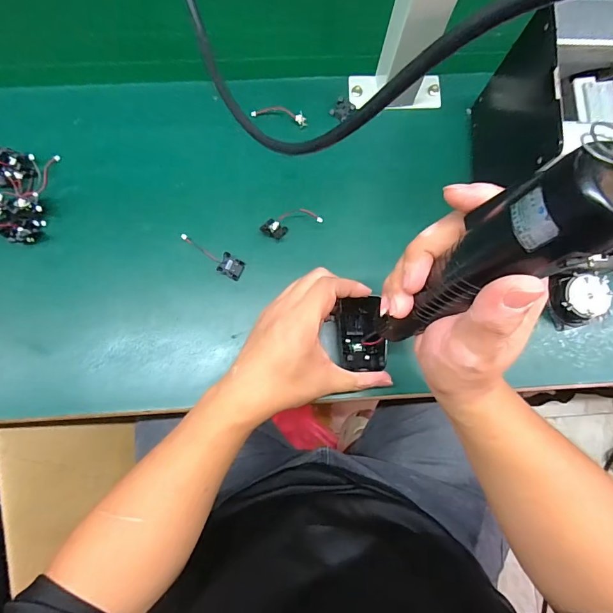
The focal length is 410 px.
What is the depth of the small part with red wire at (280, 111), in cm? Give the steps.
Endpoints: (251, 111), (307, 123)
Physical span ~ 6.1 cm
Span in pixels = sqrt((307 - 251)**2 + (123 - 111)**2) = 57 px
Distance from the camera = focal length * physical span / span in pixels = 410 * 6.1 / 57 = 43.9 cm
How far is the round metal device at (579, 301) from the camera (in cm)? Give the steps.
Endpoints: (547, 302), (612, 301)
Physical span ~ 6.4 cm
Span in pixels = sqrt((612 - 547)**2 + (302 - 301)**2) = 65 px
Distance from the camera = focal length * physical span / span in pixels = 410 * 6.4 / 65 = 40.4 cm
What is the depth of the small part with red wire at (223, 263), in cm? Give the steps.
Endpoints: (180, 235), (242, 274)
Physical span ~ 7.3 cm
Span in pixels = sqrt((242 - 180)**2 + (274 - 235)**2) = 73 px
Distance from the camera = focal length * physical span / span in pixels = 410 * 7.3 / 73 = 41.0 cm
